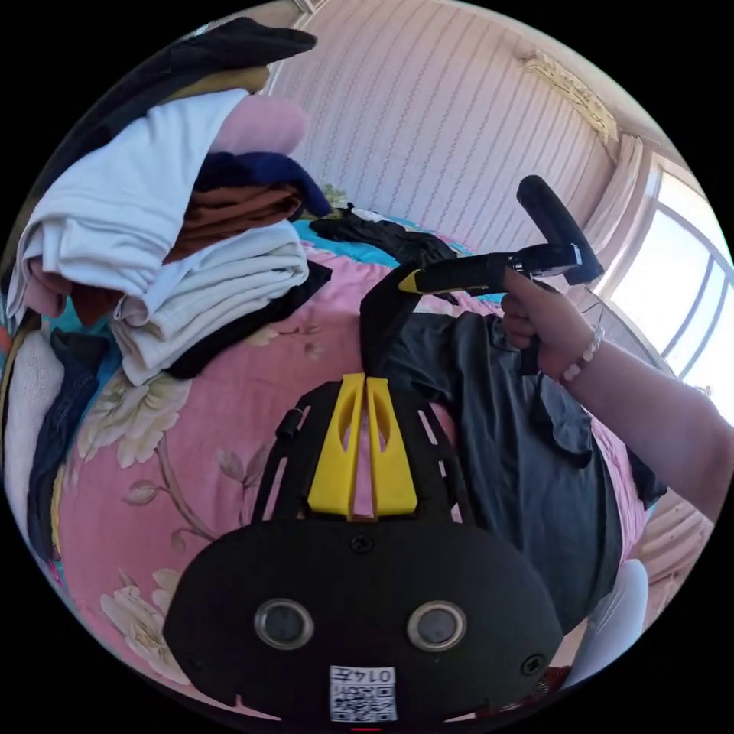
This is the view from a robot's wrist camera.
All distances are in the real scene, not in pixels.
Q: What's the length of the vector from pixel (498, 346) to pixel (335, 450)? Tell me briefly.
A: Pixel (498, 346) and pixel (335, 450) sit about 45.7 cm from each other.
Q: How much depth separates pixel (339, 297) from pixel (341, 254)? Answer in a sentence.
A: Relative to the camera, pixel (341, 254) is deeper than pixel (339, 297) by 17.2 cm.
Q: For this image, determine the depth of the pink floral bed seen at (198, 428). Answer in a sentence.
A: From the viewpoint of this photo, the pink floral bed seen at (198, 428) is 16.6 cm away.
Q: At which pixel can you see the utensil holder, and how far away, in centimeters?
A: The camera can't see the utensil holder from here.
